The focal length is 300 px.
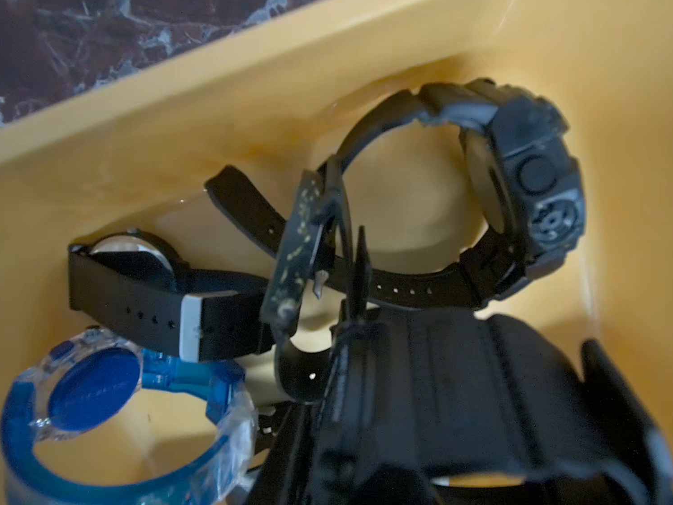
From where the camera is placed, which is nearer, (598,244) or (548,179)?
(548,179)

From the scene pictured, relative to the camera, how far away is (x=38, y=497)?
0.269 feet

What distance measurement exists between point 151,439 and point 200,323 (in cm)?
9.1

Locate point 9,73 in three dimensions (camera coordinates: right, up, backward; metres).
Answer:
(-0.126, 0.064, -0.119)

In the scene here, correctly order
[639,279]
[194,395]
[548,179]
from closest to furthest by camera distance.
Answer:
[548,179] < [639,279] < [194,395]

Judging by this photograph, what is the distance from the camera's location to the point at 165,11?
114 mm

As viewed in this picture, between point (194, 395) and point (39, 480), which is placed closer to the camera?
point (39, 480)

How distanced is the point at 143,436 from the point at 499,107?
0.188m

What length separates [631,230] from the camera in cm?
10.7

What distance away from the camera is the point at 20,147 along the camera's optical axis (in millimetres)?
61

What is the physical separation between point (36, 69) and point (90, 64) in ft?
0.069

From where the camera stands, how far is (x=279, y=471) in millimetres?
68

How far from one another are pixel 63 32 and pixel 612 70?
191mm

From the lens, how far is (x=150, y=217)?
0.124m

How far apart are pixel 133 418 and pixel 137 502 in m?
0.077

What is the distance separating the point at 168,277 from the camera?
4.77 inches

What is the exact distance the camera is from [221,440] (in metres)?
0.099

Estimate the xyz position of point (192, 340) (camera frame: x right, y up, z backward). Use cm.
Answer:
(-4.6, -2.6, -9.9)

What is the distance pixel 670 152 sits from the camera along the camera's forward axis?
0.286 ft

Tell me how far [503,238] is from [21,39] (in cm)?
18.8

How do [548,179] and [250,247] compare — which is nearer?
[548,179]

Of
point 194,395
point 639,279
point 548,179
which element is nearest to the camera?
point 548,179

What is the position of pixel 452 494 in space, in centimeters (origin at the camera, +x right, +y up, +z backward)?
(2.6, -5.0, -6.6)
